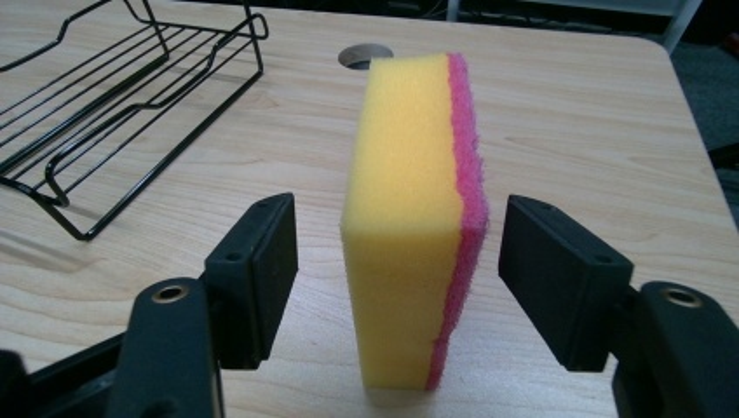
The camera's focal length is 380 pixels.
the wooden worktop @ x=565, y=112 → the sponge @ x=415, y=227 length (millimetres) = 247
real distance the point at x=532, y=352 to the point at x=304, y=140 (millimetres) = 191
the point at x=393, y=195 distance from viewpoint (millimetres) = 87
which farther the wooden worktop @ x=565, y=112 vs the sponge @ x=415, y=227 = wooden worktop
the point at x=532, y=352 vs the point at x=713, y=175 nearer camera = point at x=532, y=352
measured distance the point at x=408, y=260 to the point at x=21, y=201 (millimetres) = 280
